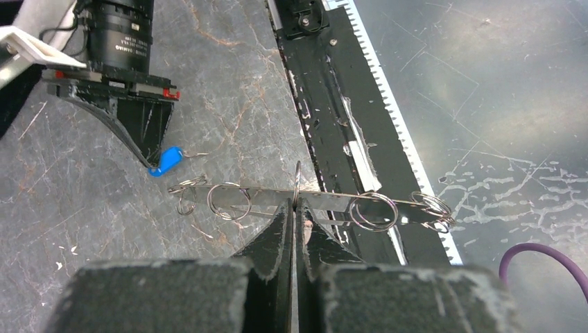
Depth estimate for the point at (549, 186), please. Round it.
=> 36 cm
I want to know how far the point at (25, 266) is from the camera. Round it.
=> 38 cm
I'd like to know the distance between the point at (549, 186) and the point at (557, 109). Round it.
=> 11 cm
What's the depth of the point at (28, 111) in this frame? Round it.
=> 46 cm
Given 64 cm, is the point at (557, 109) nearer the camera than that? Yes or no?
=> yes
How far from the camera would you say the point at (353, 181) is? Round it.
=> 38 cm
